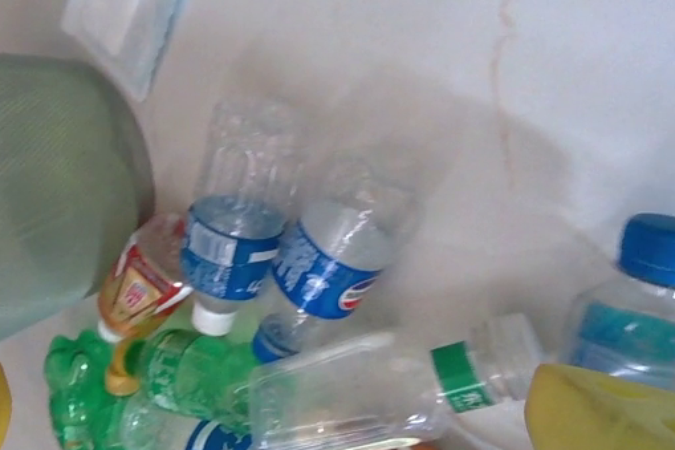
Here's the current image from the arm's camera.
> An arrow in the image starts at the blue cap near (654,244) and ends at the green bottle near (76,361). Ignoring vertical movement, which way does it point, right or left?
left
> If some code reports x(the green bottle near (76,361)) < x(the blue-capped bottle near (360,211)) for this photo, which way across the image, left or right, does its x-axis run?
right
> To drag a selection box from the center of the blue cap near (654,244) to the center of the green bottle near (76,361) in top-origin pixel coordinates, would the y displacement be positive or negative?
positive
> With x counting up from the image's left edge, would assigning the blue cap near (654,244)'s x to the blue-capped bottle near (360,211) by mistake give an x that is too small or too large?
too large
> When handing tools across in bottom-to-top image order, which of the green bottle near (76,361) or the blue-capped bottle near (360,211) passes over last?
the blue-capped bottle
